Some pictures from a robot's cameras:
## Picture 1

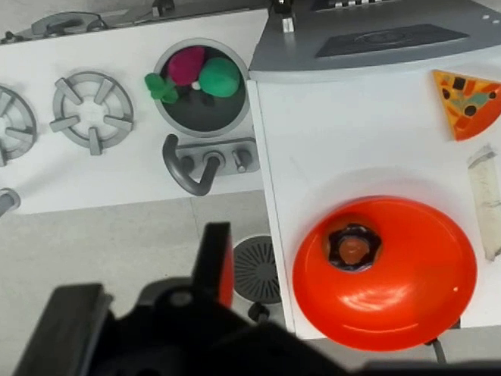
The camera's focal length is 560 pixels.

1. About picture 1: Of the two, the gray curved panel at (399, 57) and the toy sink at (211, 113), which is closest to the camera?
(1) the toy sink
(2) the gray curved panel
(2) the gray curved panel
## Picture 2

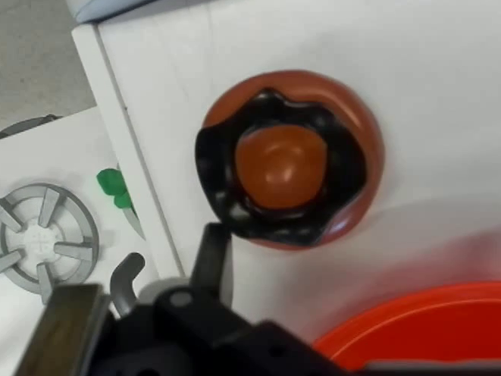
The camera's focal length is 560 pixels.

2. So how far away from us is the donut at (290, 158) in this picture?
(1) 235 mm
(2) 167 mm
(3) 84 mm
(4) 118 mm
(2) 167 mm
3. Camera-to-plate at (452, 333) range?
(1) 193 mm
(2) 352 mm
(1) 193 mm
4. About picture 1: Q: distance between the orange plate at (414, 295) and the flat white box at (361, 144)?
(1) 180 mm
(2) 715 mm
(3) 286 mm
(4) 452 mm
(1) 180 mm
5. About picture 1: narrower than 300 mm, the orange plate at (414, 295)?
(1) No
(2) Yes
(2) Yes
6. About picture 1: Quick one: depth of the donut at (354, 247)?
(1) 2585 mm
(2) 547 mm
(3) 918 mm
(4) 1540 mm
(2) 547 mm
